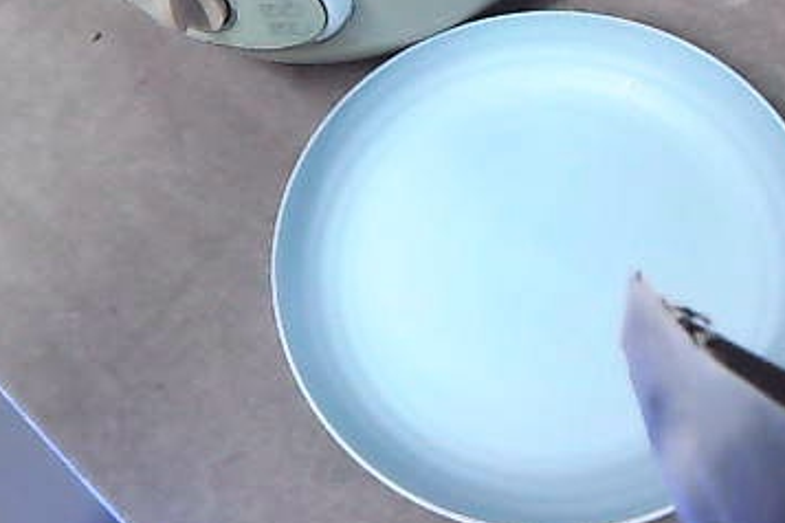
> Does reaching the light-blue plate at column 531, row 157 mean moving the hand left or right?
It's right for the light-blue plate at column 531, row 157.
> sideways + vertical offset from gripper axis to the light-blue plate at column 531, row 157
Shift 0.098 m right and 0.083 m down.
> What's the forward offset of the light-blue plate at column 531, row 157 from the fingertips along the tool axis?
Roughly 0.256 m.
